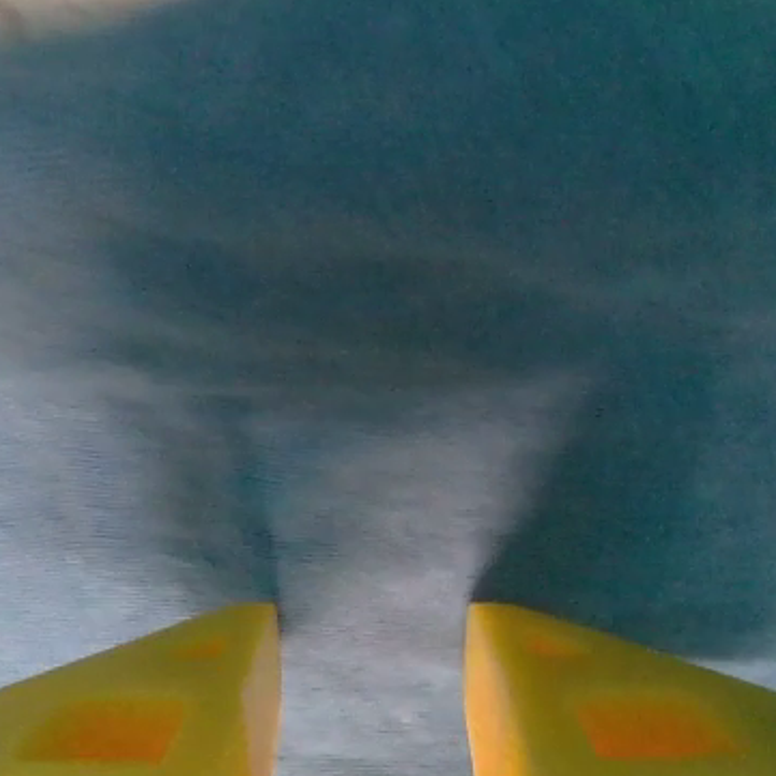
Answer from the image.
### Where is the cloth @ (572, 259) relative to my fingertips, in my own frame? Roughly is fine. Use a full sentence.
To land the fingertips on the cloth, translate the gripper 2 cm right, 4 cm up and 0 cm forward.

